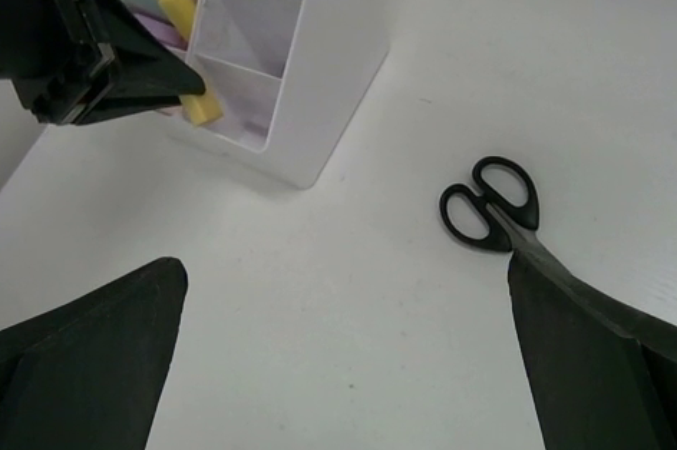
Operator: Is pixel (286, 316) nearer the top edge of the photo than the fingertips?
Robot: No.
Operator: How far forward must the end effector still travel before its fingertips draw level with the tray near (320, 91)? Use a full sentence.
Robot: The tray near (320, 91) lies ahead of the gripper tips, along the gripper axis, by 24.0 cm.
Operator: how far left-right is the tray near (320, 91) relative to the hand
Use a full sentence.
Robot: The TCP must translate sideways to align with the tray near (320, 91), by 2.6 cm left.
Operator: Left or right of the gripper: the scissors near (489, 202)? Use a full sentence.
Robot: From the hand's current position, the scissors near (489, 202) are to the right.
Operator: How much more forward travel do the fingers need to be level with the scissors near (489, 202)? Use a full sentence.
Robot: The axial distance from the jaws to the scissors near (489, 202) is 15.8 cm.
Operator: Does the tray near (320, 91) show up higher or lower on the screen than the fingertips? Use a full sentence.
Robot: The tray near (320, 91) is higher in the picture.
